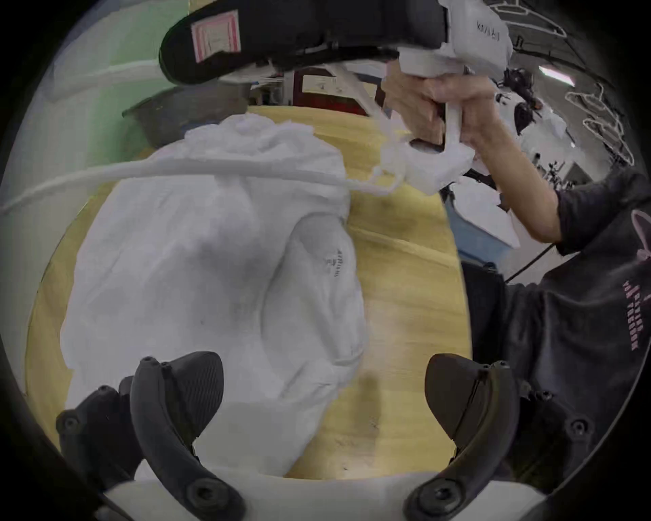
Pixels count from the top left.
How far is pixel (x=265, y=100) from me, looking through this camera, in cm? Number only. 114.2
distance camera pixel (x=189, y=239)
In cm, please. Number only. 17.4
From where this photo was taken, how far away is pixel (x=230, y=333), in cm? Number only. 14.6
How far is pixel (x=265, y=100) to pixel (x=189, y=239), in cm? Number only. 162.1
depth check: pixel (x=182, y=132) beyond pixel (x=361, y=273)? Write 1 for yes and 0 for no. 1
Could you estimate how much farther pixel (x=372, y=164) is from the camera than pixel (x=352, y=399), in cm? Number only. 18.5
how far is pixel (x=230, y=333) from pixel (x=182, y=132) in real life
In cm, please. Number only. 44.0
